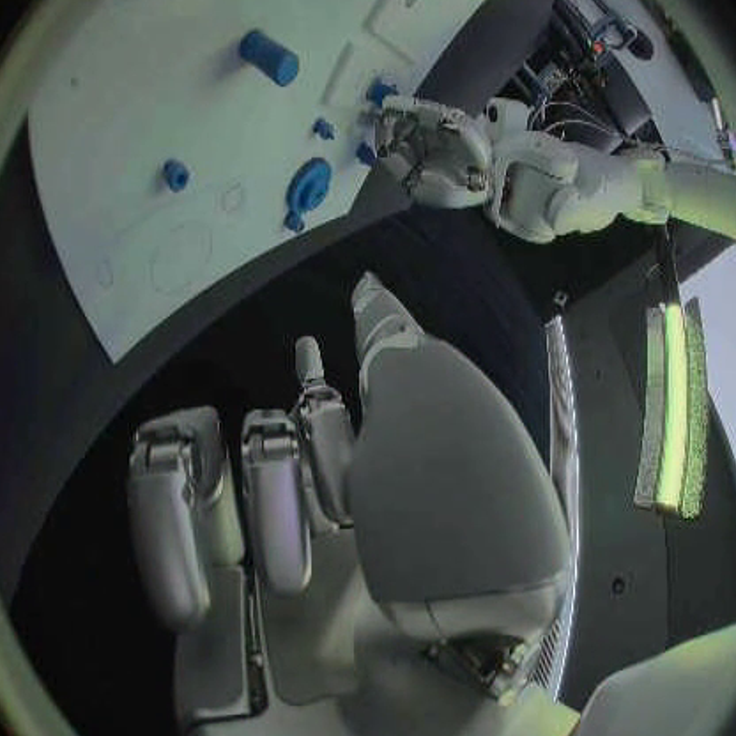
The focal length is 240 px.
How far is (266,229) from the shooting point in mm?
255

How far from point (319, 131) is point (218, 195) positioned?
0.108 m

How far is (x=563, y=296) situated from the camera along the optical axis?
2124 millimetres

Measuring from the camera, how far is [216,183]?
0.151 m

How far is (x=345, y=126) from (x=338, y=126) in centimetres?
1.3

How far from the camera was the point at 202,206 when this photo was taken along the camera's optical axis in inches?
6.10

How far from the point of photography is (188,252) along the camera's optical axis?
17.3 centimetres

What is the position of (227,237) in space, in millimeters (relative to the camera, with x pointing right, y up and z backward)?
(-144, 108, -208)

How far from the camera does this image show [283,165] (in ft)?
0.660

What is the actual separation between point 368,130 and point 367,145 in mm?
21

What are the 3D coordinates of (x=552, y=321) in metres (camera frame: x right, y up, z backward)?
(2.161, 0.476, -2.279)

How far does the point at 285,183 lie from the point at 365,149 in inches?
4.90

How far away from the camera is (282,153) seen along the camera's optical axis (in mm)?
186

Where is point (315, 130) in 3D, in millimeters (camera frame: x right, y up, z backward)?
(-53, 190, -192)

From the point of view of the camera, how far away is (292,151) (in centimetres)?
19.5

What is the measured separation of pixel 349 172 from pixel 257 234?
15.7 cm

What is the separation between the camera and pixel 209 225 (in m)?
0.176

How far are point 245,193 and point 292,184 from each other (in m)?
0.062
